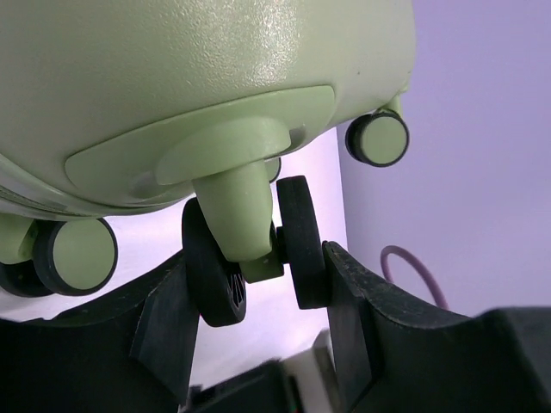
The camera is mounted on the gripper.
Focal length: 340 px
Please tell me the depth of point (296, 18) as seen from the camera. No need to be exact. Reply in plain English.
From where the picture was taken, point (296, 18) is about 8 cm away.
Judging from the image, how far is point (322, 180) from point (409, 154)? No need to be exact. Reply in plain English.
The direct distance between point (322, 180) and point (409, 154) works out to 24 cm.
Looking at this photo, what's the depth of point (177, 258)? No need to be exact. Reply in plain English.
Looking through the camera, point (177, 258) is about 12 cm away.
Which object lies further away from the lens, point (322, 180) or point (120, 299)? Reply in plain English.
Comparing point (120, 299) and point (322, 180), the more distant object is point (322, 180).
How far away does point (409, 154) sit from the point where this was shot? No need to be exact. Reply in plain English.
Point (409, 154) has a depth from the camera of 78 cm.
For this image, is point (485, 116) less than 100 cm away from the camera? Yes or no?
yes
